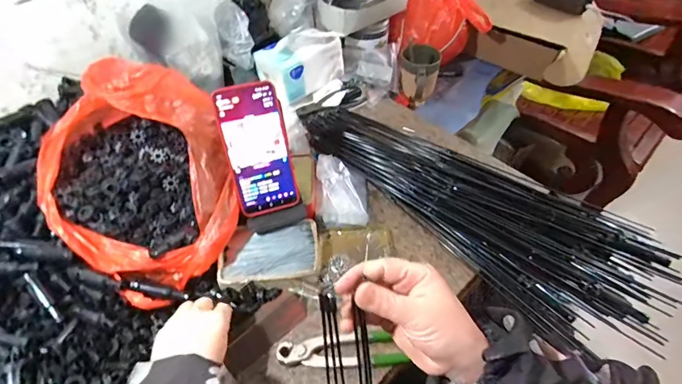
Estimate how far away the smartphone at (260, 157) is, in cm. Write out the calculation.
Edges: (242, 83), (274, 211)
Real size parallel to the image plane: about 16.7 cm
Apparent size = sqrt((274 - 242)^2 + (211 - 83)^2) = 132 px
Focal length: about 370 px
Distance = focal length * real size / apparent size = 370 * 16.7 / 132 = 46.8 cm
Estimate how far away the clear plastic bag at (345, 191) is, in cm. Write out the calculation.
Edges: (334, 156), (334, 228)
Real size parallel to the image plane: about 10.7 cm
Apparent size = 228 - 156 = 72 px
Distance = focal length * real size / apparent size = 370 * 10.7 / 72 = 55.0 cm
